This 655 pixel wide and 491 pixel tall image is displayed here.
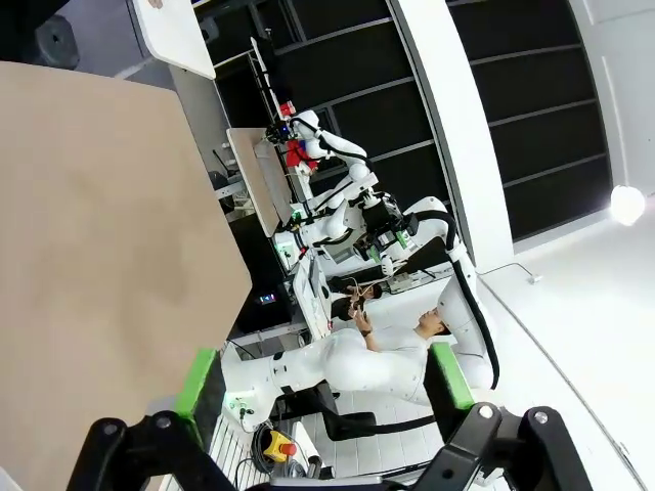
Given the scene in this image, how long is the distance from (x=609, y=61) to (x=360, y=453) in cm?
585.6

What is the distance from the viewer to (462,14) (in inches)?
158.33

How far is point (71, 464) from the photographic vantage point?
273 mm

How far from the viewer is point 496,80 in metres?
4.285

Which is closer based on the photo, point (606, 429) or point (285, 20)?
point (606, 429)

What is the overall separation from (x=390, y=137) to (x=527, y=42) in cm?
254.2

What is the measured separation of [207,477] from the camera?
0.263ft

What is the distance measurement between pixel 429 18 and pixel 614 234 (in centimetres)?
397.4

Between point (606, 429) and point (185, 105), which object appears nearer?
point (606, 429)

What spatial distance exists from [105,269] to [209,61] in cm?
118.1

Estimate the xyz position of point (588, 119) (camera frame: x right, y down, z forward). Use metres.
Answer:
(4.032, -2.050, 4.391)

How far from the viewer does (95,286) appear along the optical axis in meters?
0.424

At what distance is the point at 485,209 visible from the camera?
185.61 inches

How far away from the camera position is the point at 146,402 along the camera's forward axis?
0.447 meters

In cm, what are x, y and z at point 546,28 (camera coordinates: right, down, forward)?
(321.6, -328.6, 400.1)

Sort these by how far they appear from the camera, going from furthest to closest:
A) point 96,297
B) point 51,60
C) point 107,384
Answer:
point 51,60, point 96,297, point 107,384

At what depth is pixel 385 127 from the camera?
15.510ft

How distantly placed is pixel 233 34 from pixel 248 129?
324.6 cm

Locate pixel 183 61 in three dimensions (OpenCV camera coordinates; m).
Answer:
(-0.460, -0.619, 1.028)

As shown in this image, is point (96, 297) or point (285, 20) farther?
point (285, 20)

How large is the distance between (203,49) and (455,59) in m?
4.002

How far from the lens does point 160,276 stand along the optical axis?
23.58 inches

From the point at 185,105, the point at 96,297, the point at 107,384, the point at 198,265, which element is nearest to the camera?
the point at 107,384
